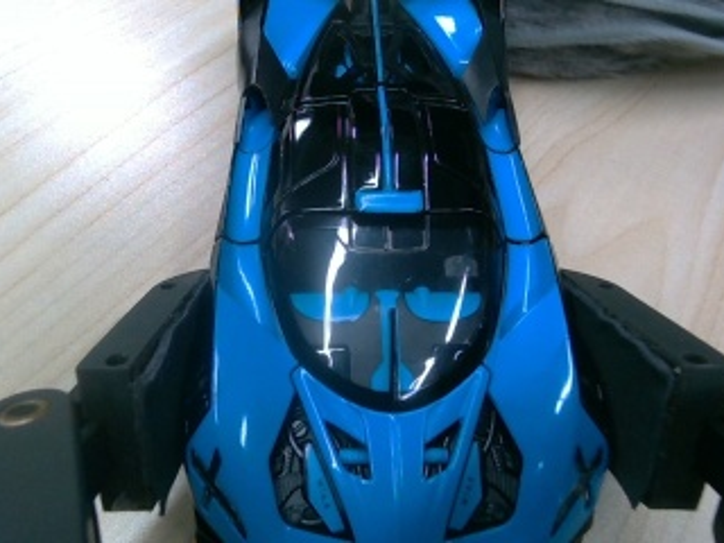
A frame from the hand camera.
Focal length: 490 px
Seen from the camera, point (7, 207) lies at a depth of 12.2 cm.
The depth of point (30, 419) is 5.9 cm.
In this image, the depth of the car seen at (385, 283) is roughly 7.6 cm.
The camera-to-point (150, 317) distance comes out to 7.3 cm.
